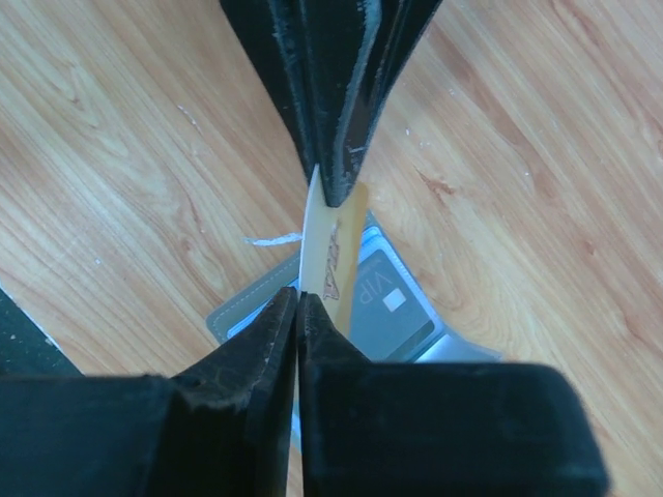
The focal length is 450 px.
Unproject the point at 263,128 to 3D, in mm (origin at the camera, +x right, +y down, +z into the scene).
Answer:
(-36, -63, 234)

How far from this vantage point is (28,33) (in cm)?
20.6

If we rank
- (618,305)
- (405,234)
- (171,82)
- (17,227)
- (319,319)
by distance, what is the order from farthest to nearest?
(618,305), (405,234), (171,82), (17,227), (319,319)

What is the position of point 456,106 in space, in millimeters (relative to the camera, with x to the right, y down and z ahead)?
(75, -86, 268)

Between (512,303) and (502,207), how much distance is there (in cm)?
5.8

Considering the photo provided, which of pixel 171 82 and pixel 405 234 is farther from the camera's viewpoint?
pixel 405 234

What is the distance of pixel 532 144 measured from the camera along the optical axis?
28.2 cm

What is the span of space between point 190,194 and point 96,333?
3.14 inches

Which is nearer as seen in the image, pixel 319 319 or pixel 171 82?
pixel 319 319

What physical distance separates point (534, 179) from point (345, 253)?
167 millimetres

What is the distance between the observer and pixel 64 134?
20.7 centimetres

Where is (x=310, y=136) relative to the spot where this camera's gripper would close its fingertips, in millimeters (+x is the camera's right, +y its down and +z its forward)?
(4, -54, -2)

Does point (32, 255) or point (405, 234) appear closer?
point (32, 255)

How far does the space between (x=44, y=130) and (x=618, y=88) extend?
0.350 metres

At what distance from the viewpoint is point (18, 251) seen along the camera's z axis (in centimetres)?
19.7

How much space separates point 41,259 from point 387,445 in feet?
0.718

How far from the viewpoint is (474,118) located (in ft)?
0.891

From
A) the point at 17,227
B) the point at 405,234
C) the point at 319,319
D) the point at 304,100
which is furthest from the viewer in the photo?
the point at 405,234

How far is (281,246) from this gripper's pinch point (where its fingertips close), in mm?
86

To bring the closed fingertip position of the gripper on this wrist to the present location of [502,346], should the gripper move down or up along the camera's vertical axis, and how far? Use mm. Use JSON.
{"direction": "down", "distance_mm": 40}

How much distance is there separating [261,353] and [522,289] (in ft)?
0.731

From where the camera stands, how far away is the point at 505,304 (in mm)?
267

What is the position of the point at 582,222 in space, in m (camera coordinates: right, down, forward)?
(0.160, -0.017, 0.288)

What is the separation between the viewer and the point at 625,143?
0.303 metres

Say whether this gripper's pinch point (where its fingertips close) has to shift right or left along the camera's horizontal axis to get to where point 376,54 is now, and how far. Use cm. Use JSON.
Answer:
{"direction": "right", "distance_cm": 2.5}

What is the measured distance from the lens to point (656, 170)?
30.9 cm

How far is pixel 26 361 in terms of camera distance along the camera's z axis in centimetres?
20.0
